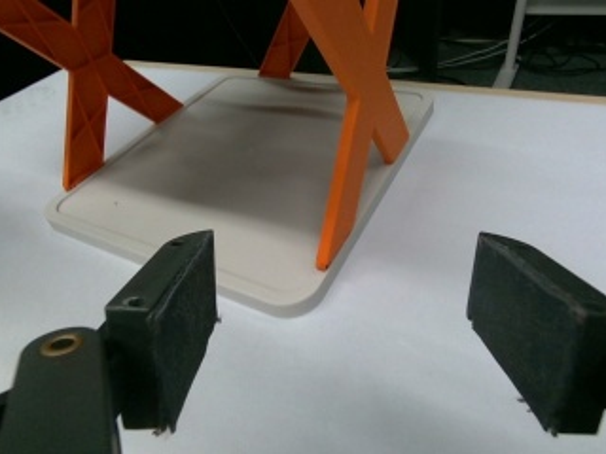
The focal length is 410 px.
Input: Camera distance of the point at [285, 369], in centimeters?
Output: Approximately 20.6cm.
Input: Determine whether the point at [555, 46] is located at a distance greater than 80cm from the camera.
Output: Yes
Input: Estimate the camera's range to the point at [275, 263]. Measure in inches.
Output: That's 9.7in.
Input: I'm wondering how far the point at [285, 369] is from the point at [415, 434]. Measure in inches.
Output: The distance is about 2.6in.
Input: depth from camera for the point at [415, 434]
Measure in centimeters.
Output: That's 17.6cm.
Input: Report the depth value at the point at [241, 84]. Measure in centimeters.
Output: About 44.4cm from the camera.
